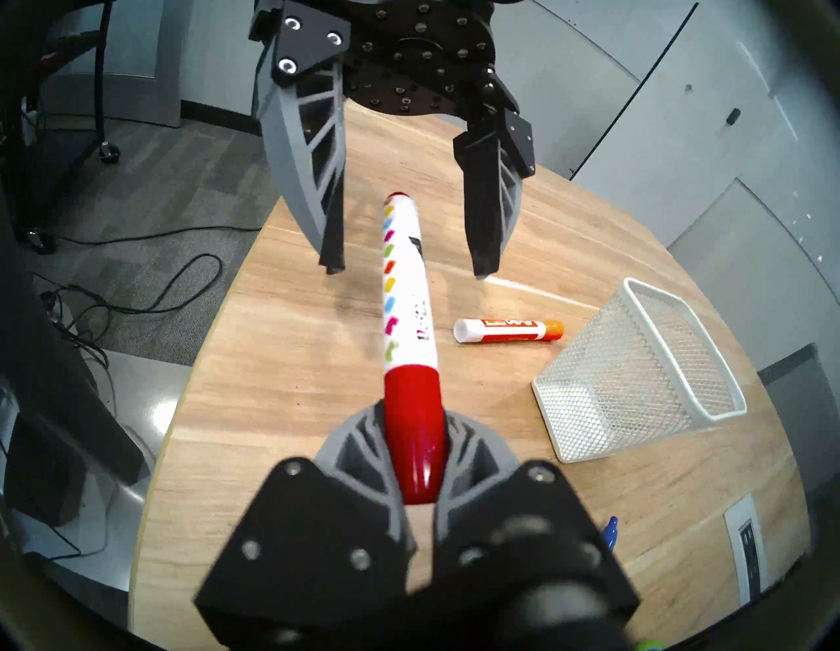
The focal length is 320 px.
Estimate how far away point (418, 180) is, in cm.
40.6
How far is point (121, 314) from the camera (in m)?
0.82
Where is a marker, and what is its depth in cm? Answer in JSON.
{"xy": [415, 423], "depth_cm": 8.3}
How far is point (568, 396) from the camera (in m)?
0.21
